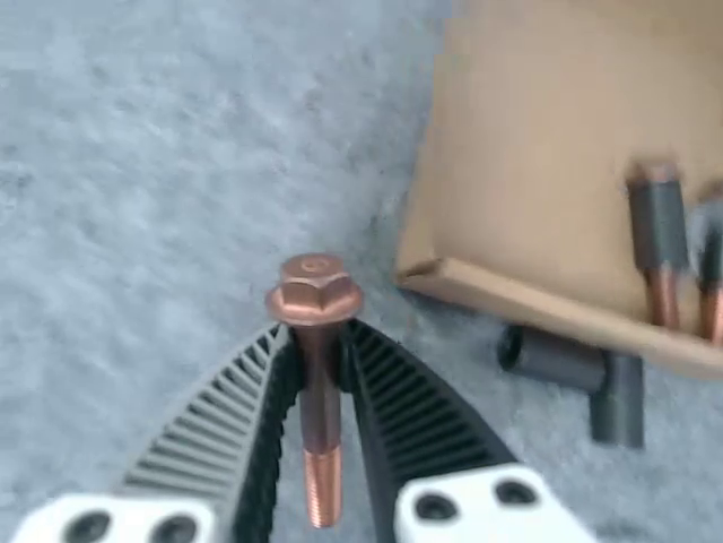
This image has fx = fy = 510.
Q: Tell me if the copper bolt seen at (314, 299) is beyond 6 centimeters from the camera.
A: yes
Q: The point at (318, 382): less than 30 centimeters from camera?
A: yes
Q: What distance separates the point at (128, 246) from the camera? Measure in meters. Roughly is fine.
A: Looks like 0.16 meters.
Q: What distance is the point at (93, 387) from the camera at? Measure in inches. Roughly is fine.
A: 6 inches or so.
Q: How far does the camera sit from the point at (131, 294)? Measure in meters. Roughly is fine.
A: It's 0.16 meters away.
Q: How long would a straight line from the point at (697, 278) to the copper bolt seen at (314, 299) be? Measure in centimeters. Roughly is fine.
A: Straight line: 18 centimeters.
